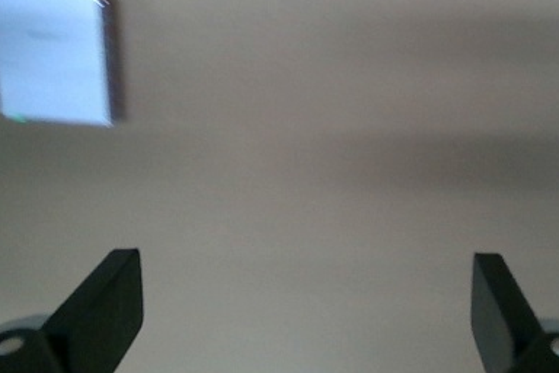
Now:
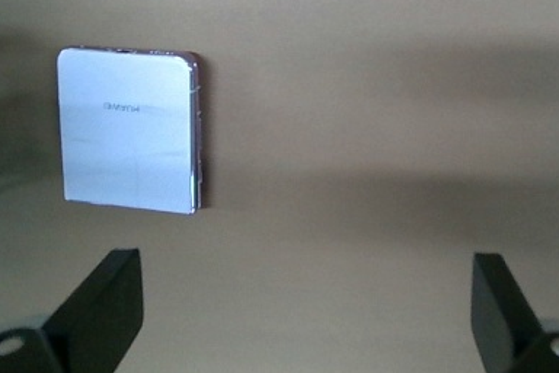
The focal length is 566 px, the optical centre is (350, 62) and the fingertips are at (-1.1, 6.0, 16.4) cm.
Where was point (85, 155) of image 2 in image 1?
[15, 79]
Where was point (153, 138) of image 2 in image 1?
[72, 63]
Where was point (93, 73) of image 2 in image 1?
[17, 9]
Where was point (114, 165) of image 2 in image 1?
[40, 87]
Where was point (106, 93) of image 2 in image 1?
[30, 27]
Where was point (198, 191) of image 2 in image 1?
[114, 107]
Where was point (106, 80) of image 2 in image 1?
[29, 15]
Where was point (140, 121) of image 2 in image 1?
[60, 50]
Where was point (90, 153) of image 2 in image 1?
[20, 77]
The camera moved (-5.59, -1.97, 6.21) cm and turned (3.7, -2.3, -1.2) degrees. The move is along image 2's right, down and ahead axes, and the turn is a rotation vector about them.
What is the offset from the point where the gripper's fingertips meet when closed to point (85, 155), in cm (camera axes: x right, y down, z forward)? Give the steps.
In image 1: (15, 79)
Lens distortion: small
With the camera's turn undone = (15, 79) rotated by (-3.7, 2.3, 1.2) degrees = (43, 108)
Shift in y = 108 - 155 = -47 px
Pixels from centre = 108 - 62 = 46 px
Depth = (focal length * move down - pixels from centre * move ahead) / shift = (566 * (-1.97) - 46 * 6.21) / (-47) = (-1115.02 - 285.66) / (-47) = -1400.68 / (-47) = 29.8 cm
Right of the camera: about -14.1 cm
Down from the camera: about 5.0 cm
Offset = (right, down, depth) - fingertips = (-14.1, 5.0, 29.8) - (-1.1, 6.0, 16.4) = (-13.0, -1.0, 13.4) cm
Between the fingers? no
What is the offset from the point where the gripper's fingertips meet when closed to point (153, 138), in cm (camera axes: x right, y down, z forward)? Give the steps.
In image 1: (72, 63)
Lens distortion: small
With the camera's turn undone = (72, 63) rotated by (-3.7, 2.3, 1.2) degrees = (99, 94)
Shift in x = 99 - 153 = -54 px
Pixels from centre = 99 - 350 = -251 px
Depth = (focal length * move right - pixels from centre * move ahead) / shift = (566 * (-5.59) - (-251) * 6.21) / (-54) = (-3163.94 - (-1558.71)) / (-54) = -1605.23 / (-54) = 29.7 cm
Right of the camera = (x - centre x) * depth / focal length = (153 - 350) * 29.7 / 566 = -10.3 cm
Down from the camera = (y - centre y) * depth / focal length = (138 - 62) * 29.7 / 566 = 4.0 cm
Offset = (right, down, depth) - fingertips = (-10.3, 4.0, 29.7) - (-1.1, 6.0, 16.4) = (-9.2, -2.0, 13.3) cm
Between the fingers? no
